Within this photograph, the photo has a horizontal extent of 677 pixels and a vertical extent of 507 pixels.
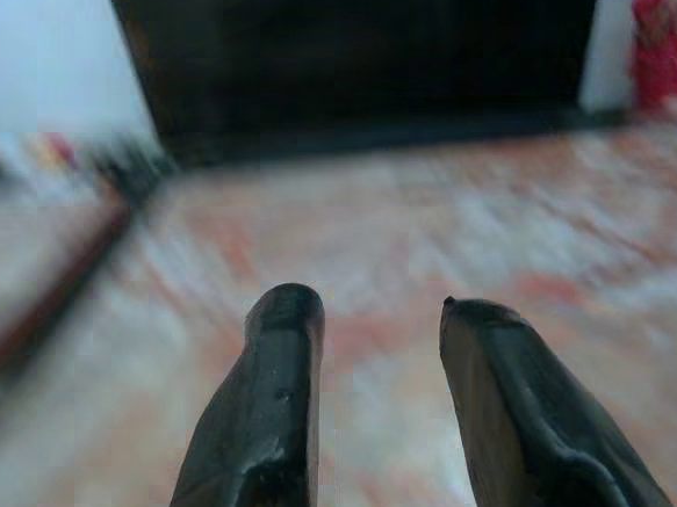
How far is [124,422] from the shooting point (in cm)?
33.7

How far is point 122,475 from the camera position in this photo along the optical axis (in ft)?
1.00

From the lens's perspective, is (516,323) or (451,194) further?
(451,194)

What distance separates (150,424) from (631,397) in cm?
33.4

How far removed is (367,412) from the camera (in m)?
0.33

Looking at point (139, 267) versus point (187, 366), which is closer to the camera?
point (187, 366)

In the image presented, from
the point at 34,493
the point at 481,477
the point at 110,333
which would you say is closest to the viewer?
the point at 481,477

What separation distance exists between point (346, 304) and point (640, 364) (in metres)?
0.23

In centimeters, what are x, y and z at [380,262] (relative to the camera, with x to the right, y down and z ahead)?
(4.1, 0.9, 46.5)

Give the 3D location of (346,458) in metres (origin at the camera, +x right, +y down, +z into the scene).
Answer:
(0.005, 0.131, 0.298)

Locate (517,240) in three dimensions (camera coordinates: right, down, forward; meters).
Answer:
(0.179, -0.013, 0.473)

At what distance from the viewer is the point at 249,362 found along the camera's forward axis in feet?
0.23

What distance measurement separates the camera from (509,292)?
40.9 centimetres

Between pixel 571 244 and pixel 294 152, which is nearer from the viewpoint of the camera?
pixel 571 244

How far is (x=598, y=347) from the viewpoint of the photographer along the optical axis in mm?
351

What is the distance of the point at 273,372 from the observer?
0.07 m

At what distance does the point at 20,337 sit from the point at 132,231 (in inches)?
7.24

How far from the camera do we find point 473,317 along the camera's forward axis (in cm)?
8.4

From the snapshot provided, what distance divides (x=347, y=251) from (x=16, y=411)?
0.31 metres

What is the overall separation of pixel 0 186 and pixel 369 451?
83.6cm

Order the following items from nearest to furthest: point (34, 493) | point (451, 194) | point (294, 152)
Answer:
point (34, 493)
point (451, 194)
point (294, 152)

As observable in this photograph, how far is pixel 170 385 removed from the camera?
0.36 meters

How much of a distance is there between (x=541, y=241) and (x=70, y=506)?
44.3 centimetres
